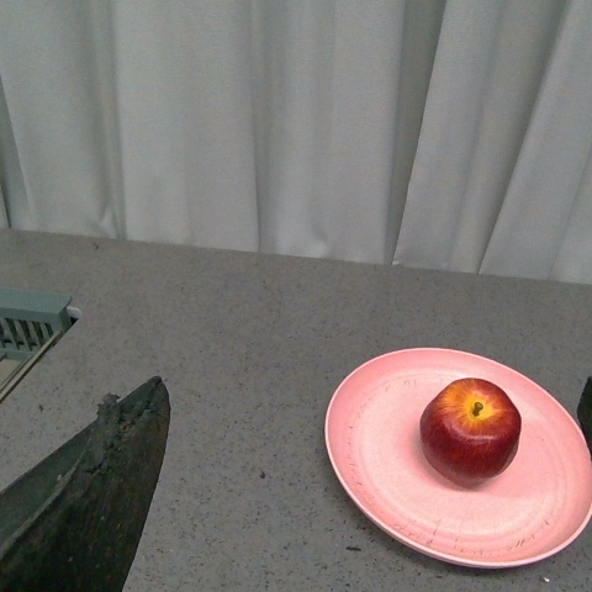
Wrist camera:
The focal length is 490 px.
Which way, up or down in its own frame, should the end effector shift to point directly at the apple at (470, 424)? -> It's down in the gripper's frame.
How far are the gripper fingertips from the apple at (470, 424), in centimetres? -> Estimated at 30.3 centimetres.
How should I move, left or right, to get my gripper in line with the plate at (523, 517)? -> I'd say right.
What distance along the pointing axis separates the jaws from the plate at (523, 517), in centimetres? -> Around 17.2 centimetres to go.
